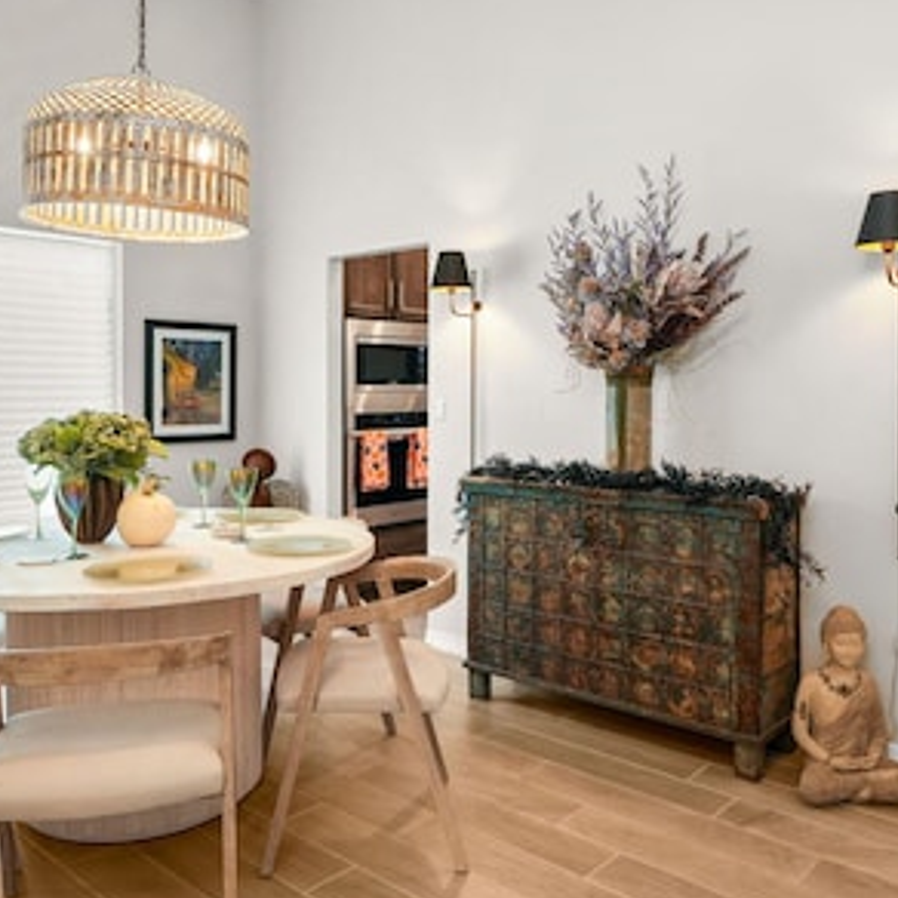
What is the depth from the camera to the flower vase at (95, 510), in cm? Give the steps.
Edge pixels: (56, 499), (125, 499)
True span across the view ≈ 20.7 cm
Apparent span = 125 − 56 = 69 px
Focal length ≈ 910 px
Depth = focal length × true span ÷ apparent span = 910 × 20.7 ÷ 69 = 273.0 cm
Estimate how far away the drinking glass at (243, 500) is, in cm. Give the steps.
Edge pixels: (244, 466), (244, 540)
True span across the view ≈ 23.0 cm
Apparent span = 540 − 466 = 74 px
Depth = focal length × true span ÷ apparent span = 910 × 23.0 ÷ 74 = 282.8 cm
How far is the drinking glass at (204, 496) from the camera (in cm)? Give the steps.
Edge pixels: (202, 457), (209, 524)
True span across the view ≈ 21.1 cm
Apparent span = √((209 − 202)² + (524 − 457)²) = 67 px
Depth = focal length × true span ÷ apparent span = 910 × 21.1 ÷ 67 = 286.6 cm
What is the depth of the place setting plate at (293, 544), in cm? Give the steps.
Edge pixels: (248, 546), (351, 546)
True span across the view ≈ 30.0 cm
Apparent span = 351 − 248 = 103 px
Depth = focal length × true span ÷ apparent span = 910 × 30.0 ÷ 103 = 265.0 cm
